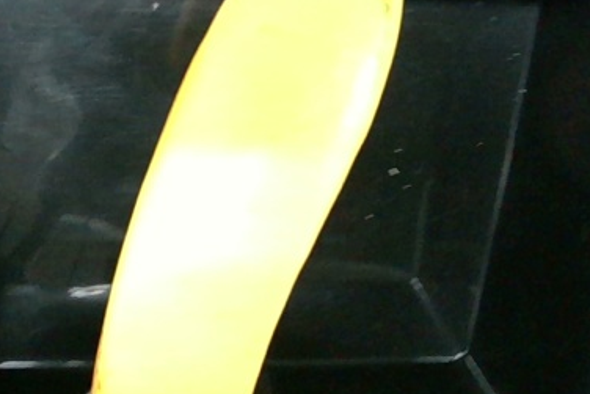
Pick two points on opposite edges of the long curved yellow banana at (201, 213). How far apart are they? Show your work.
Real size ≈ 3.1 cm
Endpoints: (140, 192), (309, 250)
Apparent size = √((309 − 140)² + (250 − 192)²) = 179 px
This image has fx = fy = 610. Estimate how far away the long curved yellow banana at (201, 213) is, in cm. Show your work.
Distance from the camera = focal length × real size / apparent size = 610 × 3.1 / 179 = 10.6 cm
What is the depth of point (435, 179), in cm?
31.7
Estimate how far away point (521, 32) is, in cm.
29.0
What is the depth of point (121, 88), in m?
0.291
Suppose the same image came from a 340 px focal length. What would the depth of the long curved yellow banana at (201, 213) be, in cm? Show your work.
Distance from the camera = focal length × real size / apparent size = 340 × 3.1 / 179 = 5.9 cm
